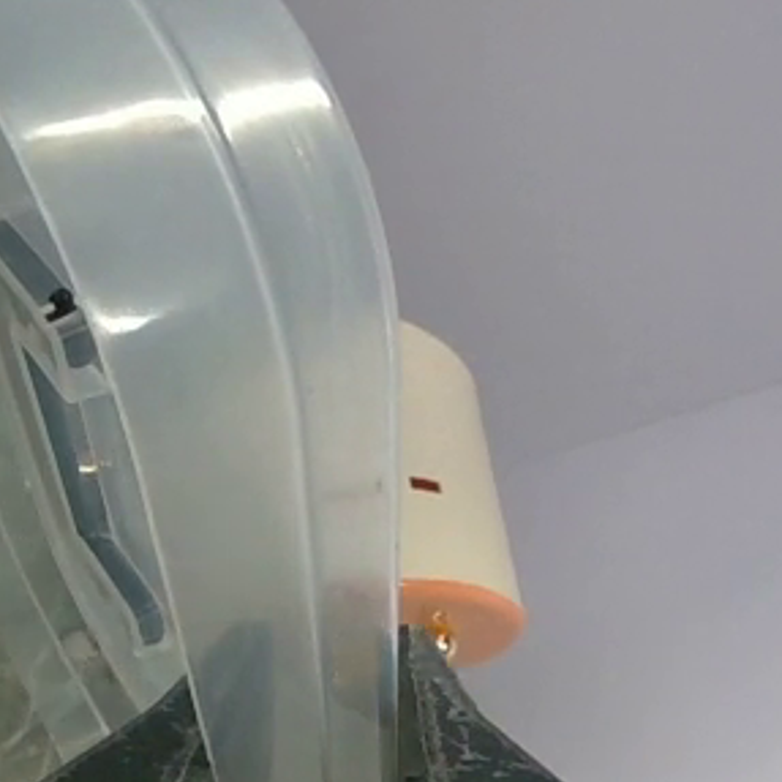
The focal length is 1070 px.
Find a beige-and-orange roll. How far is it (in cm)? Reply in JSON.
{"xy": [456, 568], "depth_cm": 56.8}
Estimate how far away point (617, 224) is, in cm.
74.2
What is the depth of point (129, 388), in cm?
11.1
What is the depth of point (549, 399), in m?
0.944
